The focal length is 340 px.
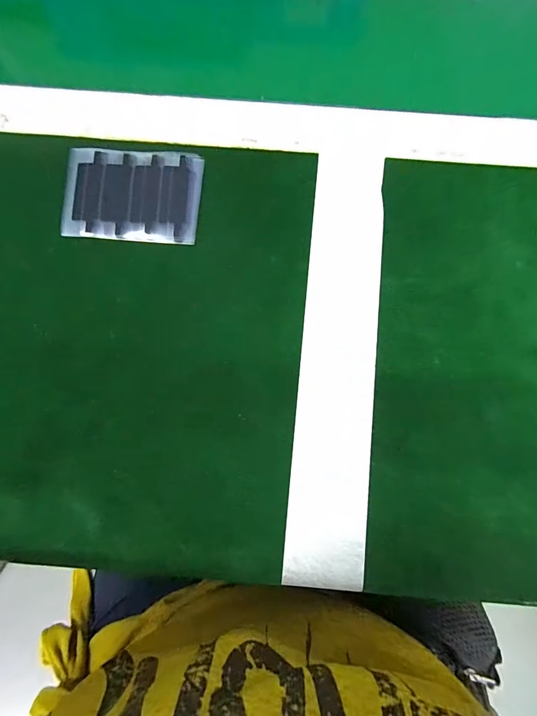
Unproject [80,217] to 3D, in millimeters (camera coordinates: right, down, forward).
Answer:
(-135, -101, 247)

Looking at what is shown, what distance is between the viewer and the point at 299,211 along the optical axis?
0.252 metres

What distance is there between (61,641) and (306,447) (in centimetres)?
30.5

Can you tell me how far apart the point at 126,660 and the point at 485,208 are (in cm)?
40.2

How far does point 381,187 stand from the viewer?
25.4cm

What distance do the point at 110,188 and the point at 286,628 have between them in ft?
1.092

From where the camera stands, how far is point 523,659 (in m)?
0.449

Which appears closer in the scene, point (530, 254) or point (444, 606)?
point (530, 254)

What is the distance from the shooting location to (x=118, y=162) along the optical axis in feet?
0.837

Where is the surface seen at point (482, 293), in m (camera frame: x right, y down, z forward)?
(0.151, -0.046, 0.244)

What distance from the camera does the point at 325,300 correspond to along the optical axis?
0.243 meters

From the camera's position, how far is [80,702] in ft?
0.644

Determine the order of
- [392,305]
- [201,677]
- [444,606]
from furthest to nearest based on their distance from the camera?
[444,606] > [392,305] > [201,677]

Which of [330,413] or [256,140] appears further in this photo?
[256,140]

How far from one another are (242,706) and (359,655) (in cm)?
11.5

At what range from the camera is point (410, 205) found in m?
0.252

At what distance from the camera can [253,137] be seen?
26.2 centimetres

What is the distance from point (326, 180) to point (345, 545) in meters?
0.254

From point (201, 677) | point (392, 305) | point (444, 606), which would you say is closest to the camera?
point (201, 677)

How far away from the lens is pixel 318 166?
25.8 centimetres

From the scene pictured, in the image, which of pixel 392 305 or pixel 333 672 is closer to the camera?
pixel 333 672

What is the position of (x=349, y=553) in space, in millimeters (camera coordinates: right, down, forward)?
(51, 124, 218)

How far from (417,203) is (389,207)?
0.068 ft
